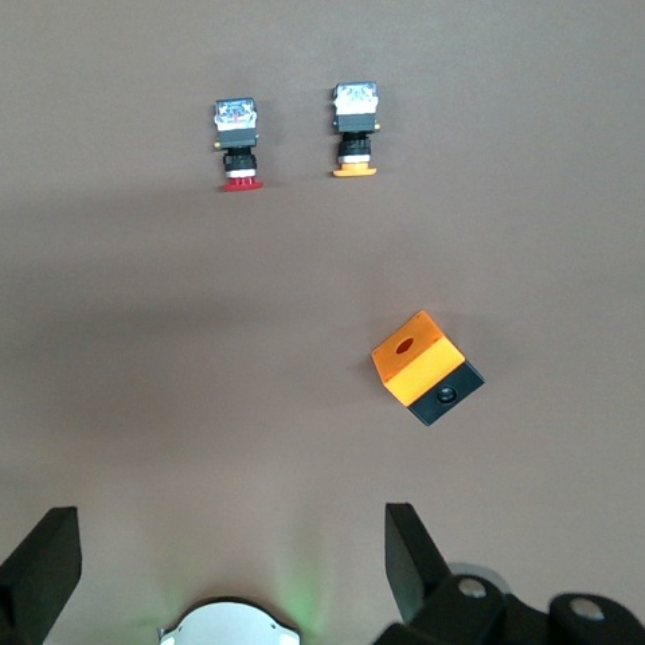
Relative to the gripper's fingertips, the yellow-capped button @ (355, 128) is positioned 91 mm to the right, 196 mm up and 312 mm forward.
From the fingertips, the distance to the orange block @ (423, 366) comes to 352 mm.
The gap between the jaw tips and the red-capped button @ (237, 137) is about 365 mm.
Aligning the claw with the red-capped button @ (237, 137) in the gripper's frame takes 12 mm to the left and 188 mm up.
